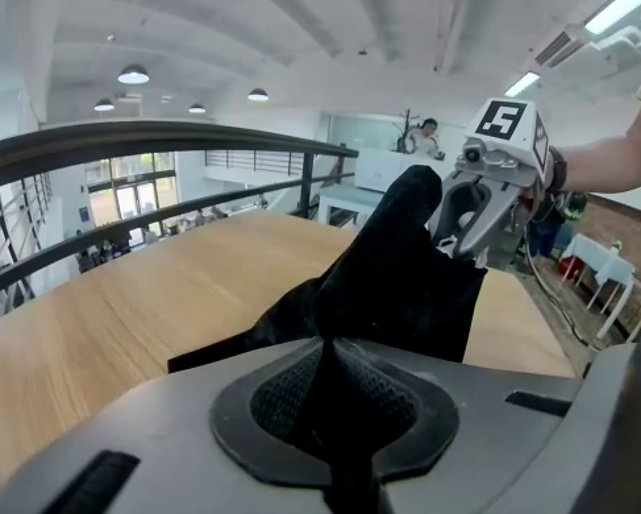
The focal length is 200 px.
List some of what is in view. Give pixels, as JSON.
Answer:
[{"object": "pinched fabric", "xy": [353, 302]}]

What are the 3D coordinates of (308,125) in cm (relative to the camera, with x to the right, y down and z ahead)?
(-35.3, -372.3, 499.4)

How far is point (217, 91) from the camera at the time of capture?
500.9cm

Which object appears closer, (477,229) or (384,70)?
(477,229)

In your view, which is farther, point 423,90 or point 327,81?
point 327,81

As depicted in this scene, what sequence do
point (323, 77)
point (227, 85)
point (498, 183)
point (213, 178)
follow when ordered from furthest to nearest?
point (213, 178) → point (227, 85) → point (323, 77) → point (498, 183)

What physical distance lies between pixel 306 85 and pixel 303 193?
5381 millimetres

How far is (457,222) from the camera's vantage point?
0.706 feet

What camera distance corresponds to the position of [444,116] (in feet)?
12.228

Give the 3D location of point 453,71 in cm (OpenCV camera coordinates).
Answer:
(318.5, -436.0, 304.6)

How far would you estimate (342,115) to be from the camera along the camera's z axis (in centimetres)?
491.7

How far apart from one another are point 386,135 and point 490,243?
19.797ft

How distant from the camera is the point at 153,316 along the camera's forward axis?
0.212m

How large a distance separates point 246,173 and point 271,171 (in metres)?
0.992

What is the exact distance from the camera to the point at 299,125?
5061mm

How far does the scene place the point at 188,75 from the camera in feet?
11.942

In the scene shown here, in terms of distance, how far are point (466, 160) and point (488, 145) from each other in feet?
0.107

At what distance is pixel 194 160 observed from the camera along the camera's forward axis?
19.379 feet
